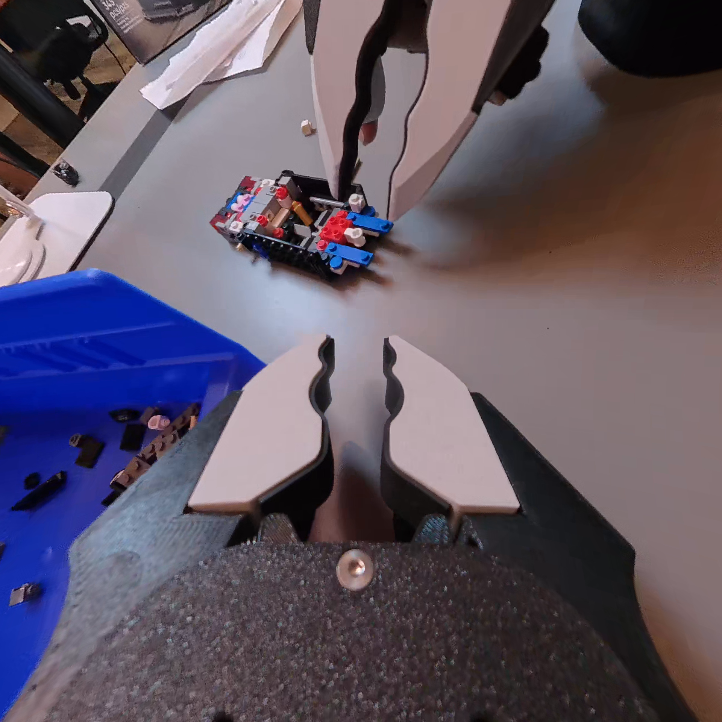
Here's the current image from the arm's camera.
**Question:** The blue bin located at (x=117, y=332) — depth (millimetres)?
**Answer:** About 121 mm from the camera.

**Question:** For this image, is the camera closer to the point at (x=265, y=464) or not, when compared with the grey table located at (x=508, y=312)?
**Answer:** yes

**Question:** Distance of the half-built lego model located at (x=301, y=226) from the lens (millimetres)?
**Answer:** About 212 mm.

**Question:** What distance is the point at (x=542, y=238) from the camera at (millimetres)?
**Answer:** Estimated at 165 mm.

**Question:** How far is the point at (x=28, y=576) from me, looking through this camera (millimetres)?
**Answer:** That's 179 mm.

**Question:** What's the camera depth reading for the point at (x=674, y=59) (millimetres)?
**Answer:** The point at (x=674, y=59) sits about 173 mm away.

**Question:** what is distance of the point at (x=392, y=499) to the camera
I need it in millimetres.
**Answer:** Around 74 mm.

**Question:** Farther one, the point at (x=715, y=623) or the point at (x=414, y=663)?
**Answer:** Probably the point at (x=715, y=623).

